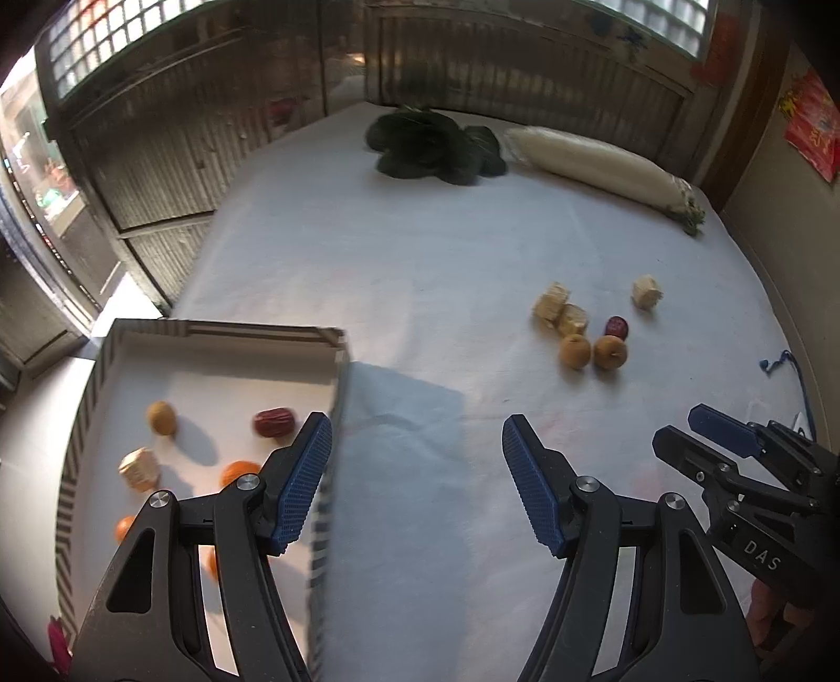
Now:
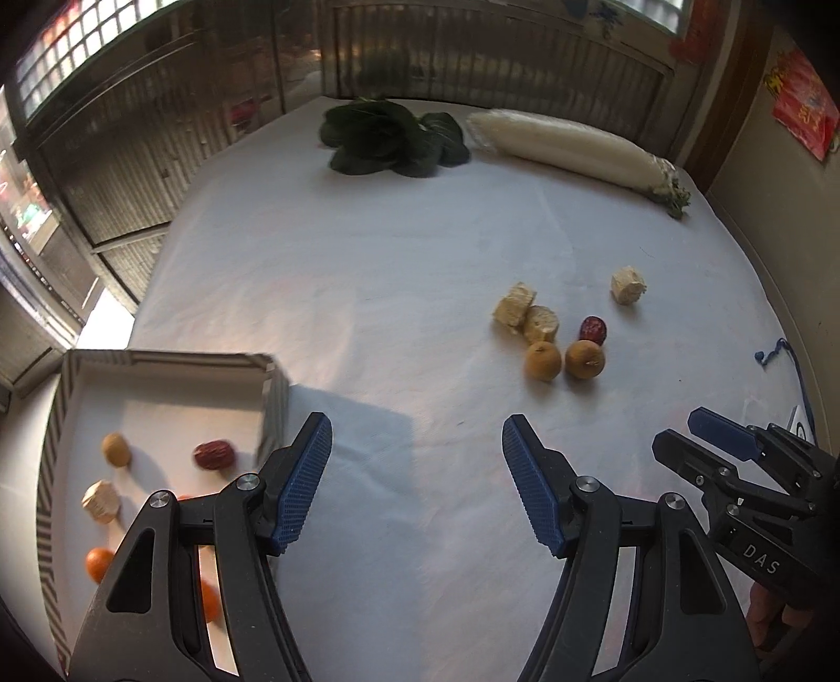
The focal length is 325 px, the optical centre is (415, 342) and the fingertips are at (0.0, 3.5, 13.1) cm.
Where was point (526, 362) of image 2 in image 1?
[560, 352]
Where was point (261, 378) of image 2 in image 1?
[330, 350]
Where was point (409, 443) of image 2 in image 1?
[461, 416]
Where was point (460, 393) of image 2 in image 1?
[505, 375]
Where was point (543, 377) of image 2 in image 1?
[575, 365]
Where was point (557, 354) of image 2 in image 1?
[587, 345]
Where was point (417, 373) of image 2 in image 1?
[467, 356]
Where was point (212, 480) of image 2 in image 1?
[269, 447]
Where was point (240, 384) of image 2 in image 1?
[304, 357]
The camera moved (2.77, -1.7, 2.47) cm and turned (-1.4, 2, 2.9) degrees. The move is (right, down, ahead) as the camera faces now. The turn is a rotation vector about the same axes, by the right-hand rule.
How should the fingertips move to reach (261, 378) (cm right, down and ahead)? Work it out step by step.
Same point in image 1: (330, 350)
Lens distortion: too large to triangulate
Depth ≈ 18.0 cm
Right of the camera ≈ -9.4 cm
Down from the camera ≈ 2.2 cm
From the fingertips = (right, down, depth) - fingertips = (-9.4, 2.2, 18.0) - (0.0, 3.5, 13.1) = (-9.4, -1.3, 4.9) cm
Would the fingertips close on that exact spot? no
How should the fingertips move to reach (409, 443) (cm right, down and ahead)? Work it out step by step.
Same point in image 1: (461, 416)
Lens distortion: small
Without the rotation = (461, 416) rotated by (1.4, -2, -2.9) degrees = (453, 405)
Parallax in x = 453 - 409 = 44 px
Pixels from centre = 453 - 415 = 38 px
Depth = (focal length · move right - pixels from centre · move ahead) / parallax = (325 · 2.77 - 38 · 2.47) / 44 = (900.25 - 93.86) / 44 = 806.39 / 44 = 18.3 cm
Right of the camera ≈ -0.4 cm
Down from the camera ≈ 5.9 cm
From the fingertips = (right, down, depth) - fingertips = (-0.4, 5.9, 18.3) - (0.0, 3.5, 13.1) = (-0.4, 2.4, 5.2) cm
Would the fingertips close on that exact spot? no
